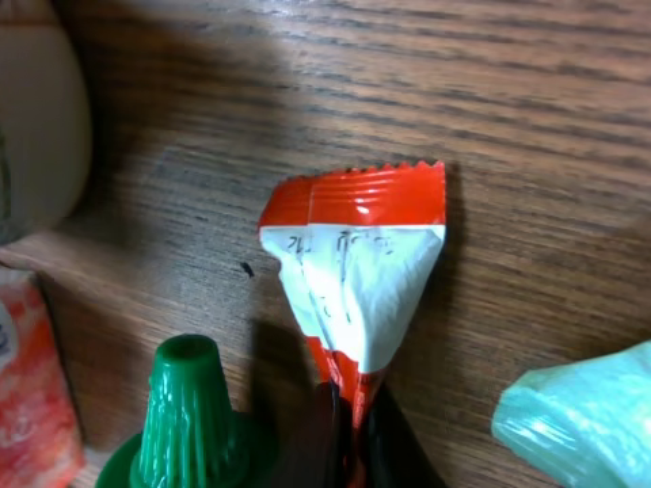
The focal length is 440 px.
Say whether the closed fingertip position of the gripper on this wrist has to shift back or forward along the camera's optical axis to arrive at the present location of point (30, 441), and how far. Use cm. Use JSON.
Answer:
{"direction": "forward", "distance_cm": 3.4}

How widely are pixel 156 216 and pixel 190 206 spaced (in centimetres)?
1.0

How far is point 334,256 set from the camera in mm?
75

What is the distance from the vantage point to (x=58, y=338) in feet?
0.442

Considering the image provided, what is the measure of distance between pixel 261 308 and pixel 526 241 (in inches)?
2.24

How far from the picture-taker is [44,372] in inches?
5.09

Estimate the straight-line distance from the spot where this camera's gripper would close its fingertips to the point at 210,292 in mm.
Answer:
41

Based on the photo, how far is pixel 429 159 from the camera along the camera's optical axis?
0.072 metres

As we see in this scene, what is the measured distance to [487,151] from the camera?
0.068 metres

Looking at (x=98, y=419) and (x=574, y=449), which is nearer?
(x=574, y=449)

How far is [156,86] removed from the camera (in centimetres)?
8.9

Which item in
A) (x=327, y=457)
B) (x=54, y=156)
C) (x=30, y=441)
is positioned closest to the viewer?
(x=327, y=457)

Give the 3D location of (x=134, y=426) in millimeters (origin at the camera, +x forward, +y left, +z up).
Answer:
(136, 57, -55)

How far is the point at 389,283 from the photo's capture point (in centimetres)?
7.2

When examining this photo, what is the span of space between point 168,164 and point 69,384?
0.089 m

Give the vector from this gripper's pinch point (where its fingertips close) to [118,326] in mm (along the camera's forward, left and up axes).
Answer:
(27, 61, 13)

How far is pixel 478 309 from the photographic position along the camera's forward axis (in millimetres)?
78

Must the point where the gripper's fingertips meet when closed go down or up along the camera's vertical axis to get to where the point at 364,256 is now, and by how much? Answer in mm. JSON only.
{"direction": "up", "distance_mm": 32}

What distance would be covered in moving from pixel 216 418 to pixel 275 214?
0.042 metres

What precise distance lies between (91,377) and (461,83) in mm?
131

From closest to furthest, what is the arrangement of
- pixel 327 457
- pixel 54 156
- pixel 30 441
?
pixel 327 457 < pixel 54 156 < pixel 30 441

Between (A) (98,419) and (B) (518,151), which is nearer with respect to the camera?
(B) (518,151)

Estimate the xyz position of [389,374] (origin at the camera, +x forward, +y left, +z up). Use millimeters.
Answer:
(91, -14, -27)

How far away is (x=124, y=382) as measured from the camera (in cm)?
13.0

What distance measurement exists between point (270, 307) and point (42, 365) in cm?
7.7

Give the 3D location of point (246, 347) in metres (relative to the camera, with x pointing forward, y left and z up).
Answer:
(0.105, 0.018, -0.024)
